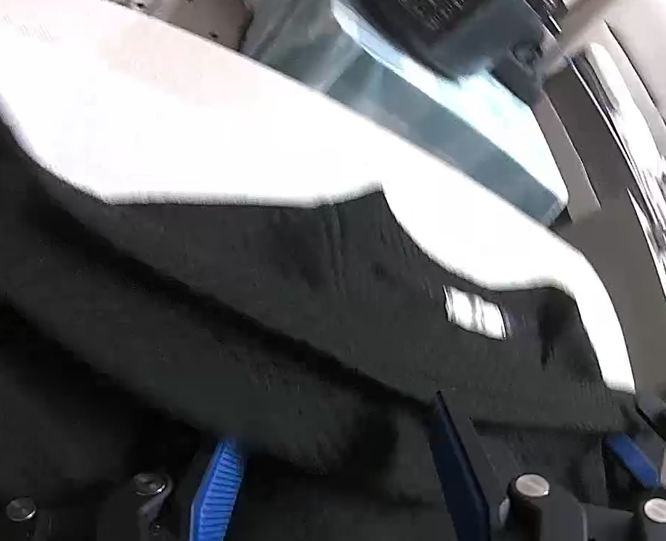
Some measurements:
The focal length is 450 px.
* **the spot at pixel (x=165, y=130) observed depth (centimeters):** 16.5
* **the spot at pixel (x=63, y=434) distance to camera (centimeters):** 9.4
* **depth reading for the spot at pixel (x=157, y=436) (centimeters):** 10.9
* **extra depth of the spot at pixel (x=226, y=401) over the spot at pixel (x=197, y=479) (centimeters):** 3.1
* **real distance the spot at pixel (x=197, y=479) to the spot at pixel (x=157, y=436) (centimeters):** 3.5
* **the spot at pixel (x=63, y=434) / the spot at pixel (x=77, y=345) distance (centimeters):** 2.4
